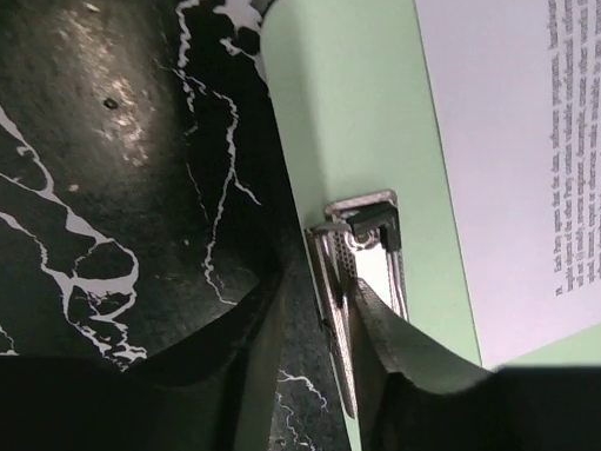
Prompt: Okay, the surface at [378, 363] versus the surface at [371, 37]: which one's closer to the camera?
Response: the surface at [378, 363]

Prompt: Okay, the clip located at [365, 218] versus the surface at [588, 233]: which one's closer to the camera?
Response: the clip located at [365, 218]

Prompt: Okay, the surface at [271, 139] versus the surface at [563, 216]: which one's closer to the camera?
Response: the surface at [271, 139]

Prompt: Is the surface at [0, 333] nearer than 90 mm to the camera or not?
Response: nope

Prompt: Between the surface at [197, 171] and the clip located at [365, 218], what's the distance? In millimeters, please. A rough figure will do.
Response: 50 mm

